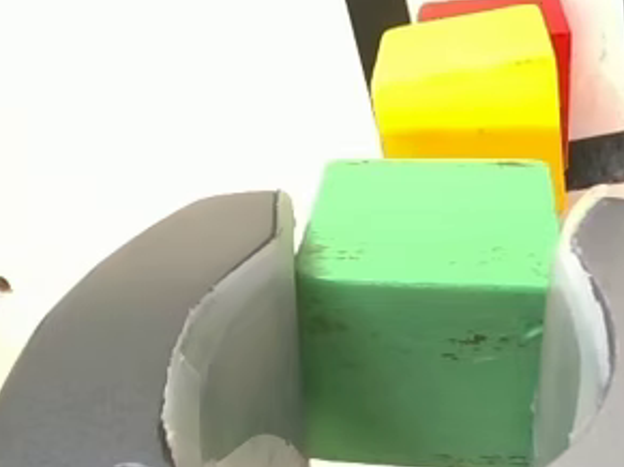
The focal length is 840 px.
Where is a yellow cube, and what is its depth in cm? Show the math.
Pixel: (472, 80)
Opposite edges: (373, 115), (561, 100)
Size in pixels = sqrt((561 - 373)^2 + (115 - 100)^2) = 189 px
Real size ≈ 4.0 cm
Distance = focal length * real size / size in pixels = 840 * 4.0 / 189 = 17.8 cm
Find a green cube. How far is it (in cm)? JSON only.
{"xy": [432, 311], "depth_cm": 10.9}
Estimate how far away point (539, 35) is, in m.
0.184
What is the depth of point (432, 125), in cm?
18.3
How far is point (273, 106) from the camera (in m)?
0.278
